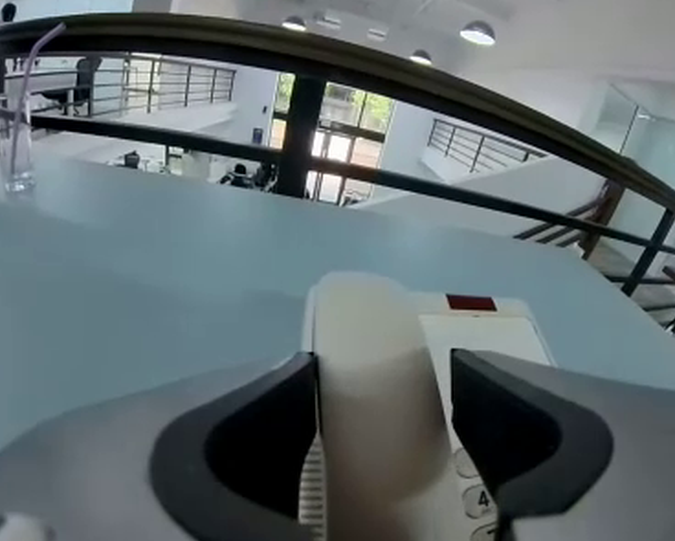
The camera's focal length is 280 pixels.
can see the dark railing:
Yes.
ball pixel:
Not visible.
